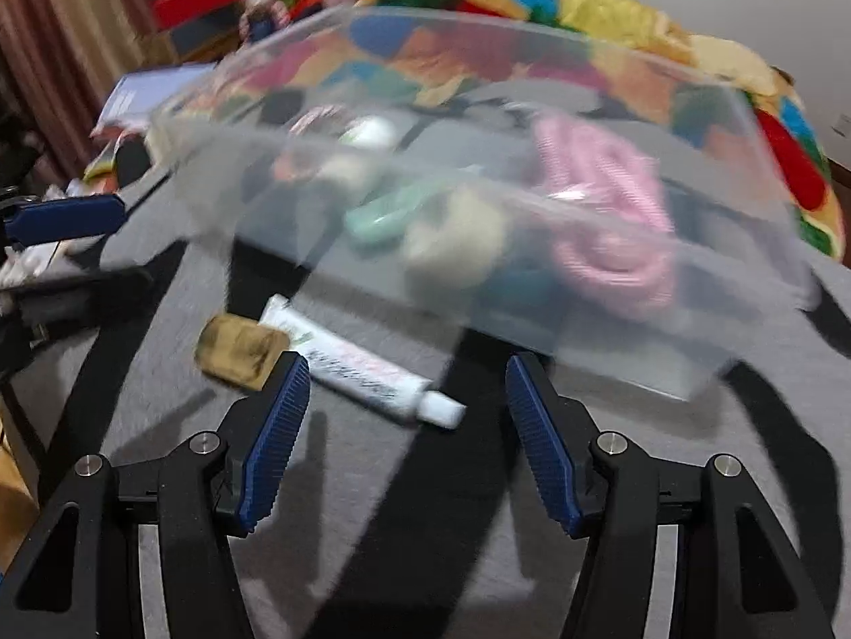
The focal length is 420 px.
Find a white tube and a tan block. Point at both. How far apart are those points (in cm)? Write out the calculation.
White tube: pixel (359, 371), depth ≈ 13.9 cm
Tan block: pixel (242, 344), depth ≈ 14.0 cm
Offset across the image ≈ 4.4 cm
Depth offset = 14.0 - 13.9 = 0.1 cm
Distance = √(offset across the image² + depth offset²) = √(4.4² + 0.1²) = 4.4 cm
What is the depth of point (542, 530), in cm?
10.6
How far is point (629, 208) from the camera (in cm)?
15.3
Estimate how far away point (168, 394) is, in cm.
14.6
